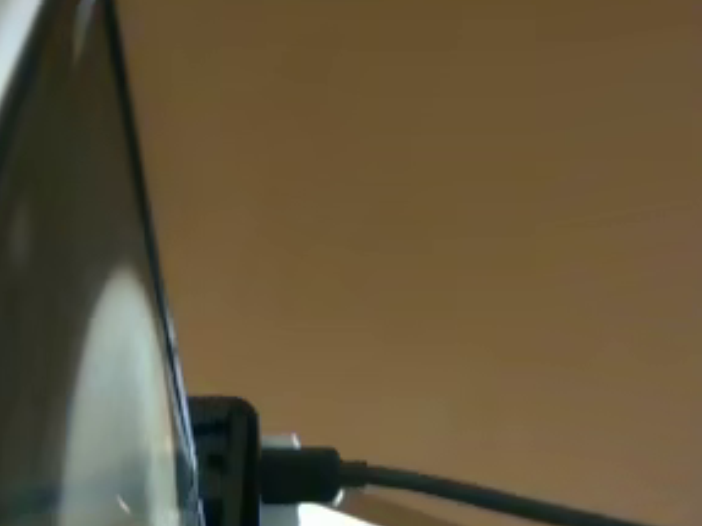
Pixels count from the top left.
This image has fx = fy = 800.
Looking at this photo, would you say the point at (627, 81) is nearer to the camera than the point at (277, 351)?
yes
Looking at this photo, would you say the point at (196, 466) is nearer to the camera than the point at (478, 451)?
yes
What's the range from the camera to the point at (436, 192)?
76.2 cm
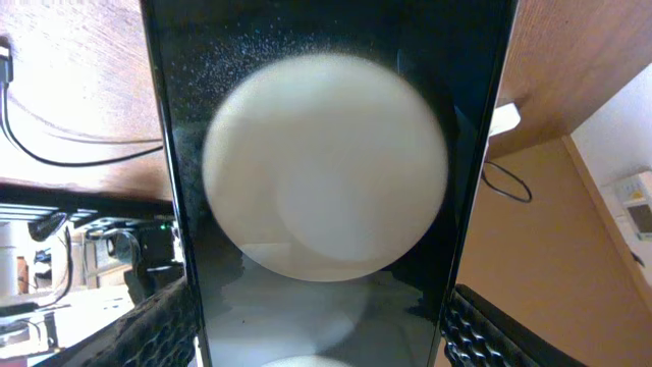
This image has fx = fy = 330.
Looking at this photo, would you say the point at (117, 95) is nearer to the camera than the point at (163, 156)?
yes
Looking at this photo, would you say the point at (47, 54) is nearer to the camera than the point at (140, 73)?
yes
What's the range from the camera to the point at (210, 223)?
8.1 cm
